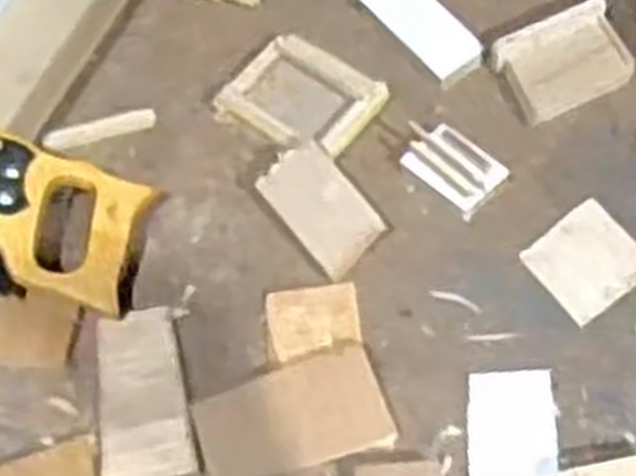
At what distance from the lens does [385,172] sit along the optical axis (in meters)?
0.803

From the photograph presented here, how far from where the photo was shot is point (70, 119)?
843 millimetres

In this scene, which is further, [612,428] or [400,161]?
[400,161]

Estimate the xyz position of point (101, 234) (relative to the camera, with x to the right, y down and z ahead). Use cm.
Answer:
(-14.1, -0.3, 77.9)

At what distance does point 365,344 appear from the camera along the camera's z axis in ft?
2.458

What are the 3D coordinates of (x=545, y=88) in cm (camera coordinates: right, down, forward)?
(16.4, -10.8, 81.0)

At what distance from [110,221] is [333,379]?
7.21 inches

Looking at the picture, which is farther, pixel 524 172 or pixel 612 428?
pixel 524 172

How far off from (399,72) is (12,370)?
13.28 inches

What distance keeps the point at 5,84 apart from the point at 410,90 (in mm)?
289

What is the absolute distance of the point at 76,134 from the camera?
2.735 ft

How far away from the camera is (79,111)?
0.846m

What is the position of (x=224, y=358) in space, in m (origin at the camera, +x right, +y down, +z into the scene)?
(-0.059, 0.076, 0.753)

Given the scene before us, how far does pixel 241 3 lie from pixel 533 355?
0.357 metres

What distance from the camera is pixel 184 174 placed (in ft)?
2.723

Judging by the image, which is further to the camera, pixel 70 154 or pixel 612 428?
pixel 70 154

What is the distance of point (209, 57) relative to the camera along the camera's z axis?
86.9 centimetres

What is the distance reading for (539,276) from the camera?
0.761m

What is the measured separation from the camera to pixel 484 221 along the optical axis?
784 mm

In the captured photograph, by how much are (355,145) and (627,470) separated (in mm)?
293

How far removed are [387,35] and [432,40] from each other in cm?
3.7
